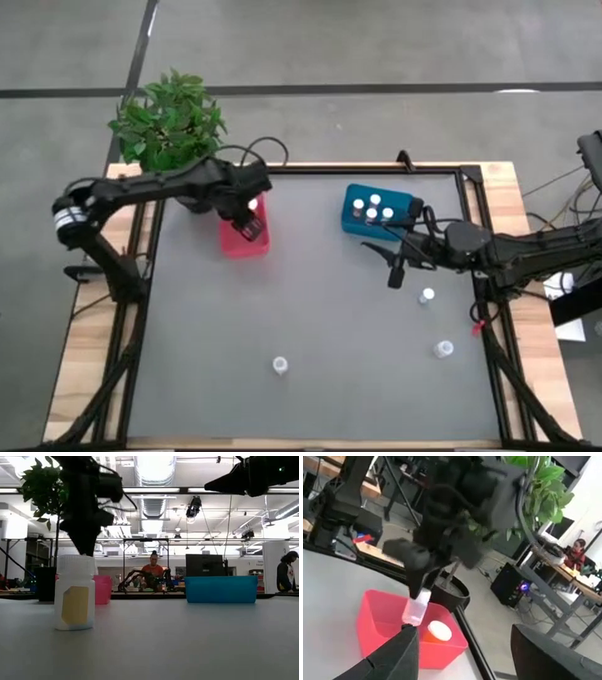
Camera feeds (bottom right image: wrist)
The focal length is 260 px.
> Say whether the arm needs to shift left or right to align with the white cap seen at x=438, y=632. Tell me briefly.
Left!
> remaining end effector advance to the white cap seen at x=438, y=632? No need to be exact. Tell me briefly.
About 313 mm.
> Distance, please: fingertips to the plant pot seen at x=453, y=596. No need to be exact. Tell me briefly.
Approximately 438 mm.
